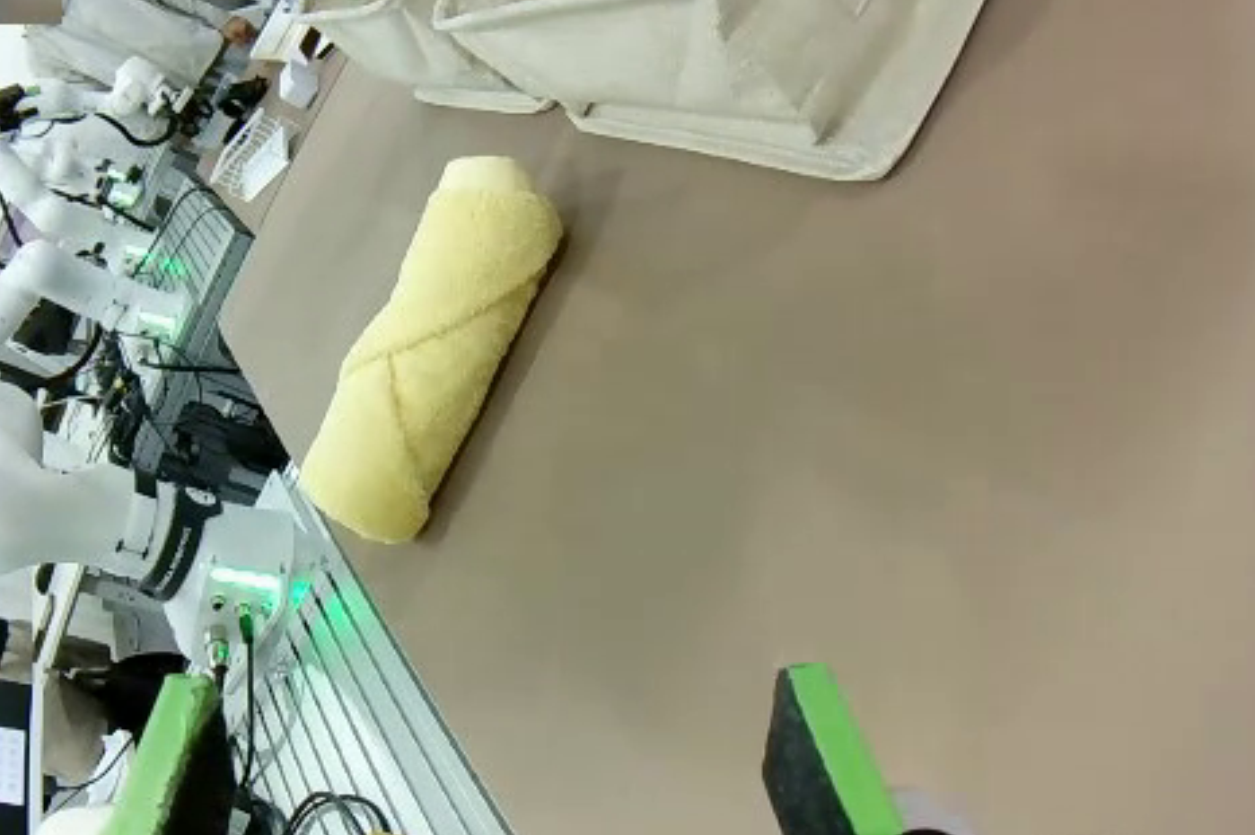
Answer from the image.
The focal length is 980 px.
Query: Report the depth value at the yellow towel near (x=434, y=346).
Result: ~52.7cm.
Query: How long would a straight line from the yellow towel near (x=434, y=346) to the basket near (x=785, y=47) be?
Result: ~26.0cm.
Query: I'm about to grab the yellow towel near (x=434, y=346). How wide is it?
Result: ~7.6cm.
